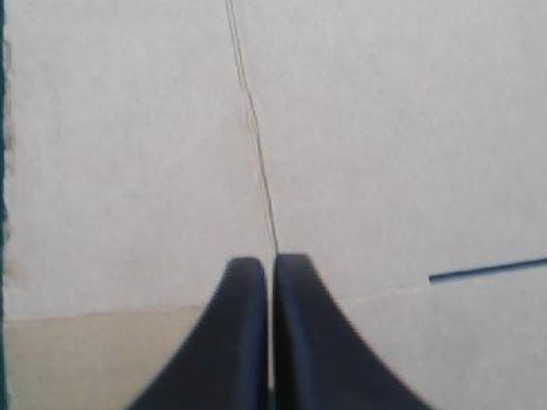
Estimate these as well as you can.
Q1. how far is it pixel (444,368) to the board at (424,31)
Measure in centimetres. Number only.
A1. 14.6

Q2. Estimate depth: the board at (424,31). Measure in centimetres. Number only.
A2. 31.3

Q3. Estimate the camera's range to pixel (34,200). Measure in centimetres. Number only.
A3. 27.8

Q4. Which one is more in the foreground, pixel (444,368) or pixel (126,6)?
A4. pixel (444,368)

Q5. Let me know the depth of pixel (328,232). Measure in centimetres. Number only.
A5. 28.0

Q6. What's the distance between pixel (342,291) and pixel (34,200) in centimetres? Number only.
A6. 12.6

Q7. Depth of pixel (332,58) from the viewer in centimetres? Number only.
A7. 30.7

